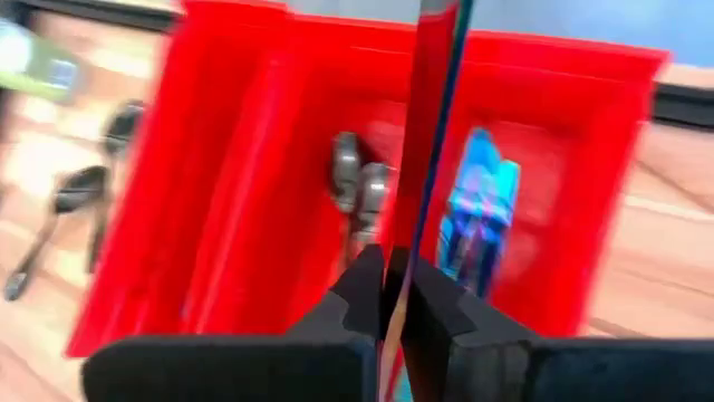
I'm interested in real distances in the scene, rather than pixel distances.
* **the spot at [679, 95] distance from the spot at [143, 86]:** 51.1 cm.
* **lens-to-spot at [97, 305] distance:** 26.2 cm.
* **depth at the spot at [143, 86]:** 42.7 cm.
* **range to the spot at [29, 63]:** 38.7 cm.
* **the spot at [144, 231] distance from the spot at [97, 305]:** 6.0 cm.
* **lens-to-spot at [686, 299] distance:** 23.6 cm.
